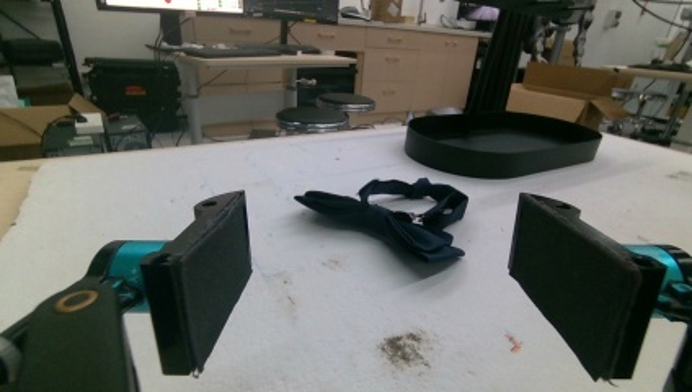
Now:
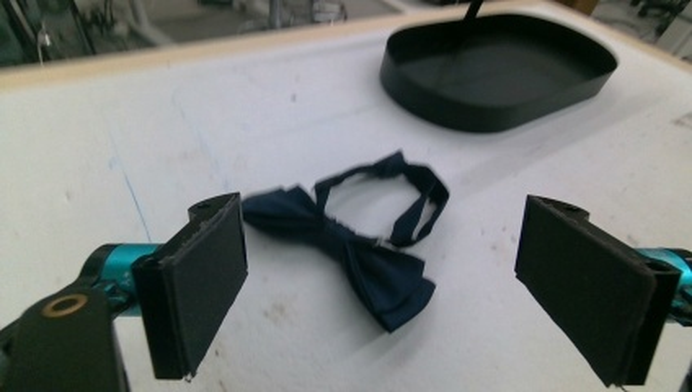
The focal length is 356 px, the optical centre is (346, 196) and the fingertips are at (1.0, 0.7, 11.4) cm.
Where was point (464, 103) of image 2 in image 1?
[474, 152]
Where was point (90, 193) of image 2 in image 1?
[187, 200]
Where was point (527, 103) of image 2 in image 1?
[529, 154]
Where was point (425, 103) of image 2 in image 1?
[441, 156]
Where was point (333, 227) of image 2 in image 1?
[376, 208]
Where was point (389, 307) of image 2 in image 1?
[427, 249]
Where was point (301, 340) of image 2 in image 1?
[353, 279]
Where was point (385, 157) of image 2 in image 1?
[414, 182]
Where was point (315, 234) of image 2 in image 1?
[361, 212]
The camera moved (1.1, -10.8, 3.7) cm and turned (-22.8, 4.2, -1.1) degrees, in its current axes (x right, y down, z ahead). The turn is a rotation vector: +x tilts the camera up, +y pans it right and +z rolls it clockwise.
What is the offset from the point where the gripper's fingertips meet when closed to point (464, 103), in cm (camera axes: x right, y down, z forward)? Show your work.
In image 1: (474, 152)
Lens distortion: small
Corrected for the turn = (474, 152) rotated by (22.8, -4.2, 1.1) degrees = (463, -2)
Shift in y = -2 - 103 = -105 px
Pixels from centre = -2 - 196 = -198 px
Depth = (focal length * move down - pixels from centre * move ahead) / shift = (356 * (-10.8) - (-198) * 3.7) / (-105) = (-3844.8 - (-732.6)) / (-105) = -3112.2 / (-105) = 29.6 cm
Right of the camera = (x - centre x) * depth / focal length = (464 - 346) * 29.6 / 356 = 9.8 cm
Down from the camera = (y - centre y) * depth / focal length = (103 - 196) * 29.6 / 356 = -7.7 cm
Offset = (right, down, depth) - fingertips = (9.8, -7.7, 29.6) - (1.0, 0.7, 11.4) = (8.8, -8.4, 18.2) cm
Would the fingertips close on that exact spot? no
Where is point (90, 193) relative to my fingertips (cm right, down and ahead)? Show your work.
In image 1: (187, 200)
Lens distortion: small
Corrected for the turn = (187, 200) rotated by (22.8, -4.2, 1.1) degrees = (141, 44)
Shift in y = 44 - 193 = -149 px
Pixels from centre = 44 - 196 = -152 px
Depth = (focal length * move down - pixels from centre * move ahead) / shift = (356 * (-10.8) - (-152) * 3.7) / (-149) = (-3844.8 - (-562.4)) / (-149) = -3282.4 / (-149) = 22.0 cm
Right of the camera ~ -16.0 cm
Down from the camera ~ -0.2 cm
Offset = (right, down, depth) - fingertips = (-16.0, -0.2, 22.0) - (1.0, 0.7, 11.4) = (-17.0, -0.9, 10.6) cm
Would the fingertips close on that exact spot? no
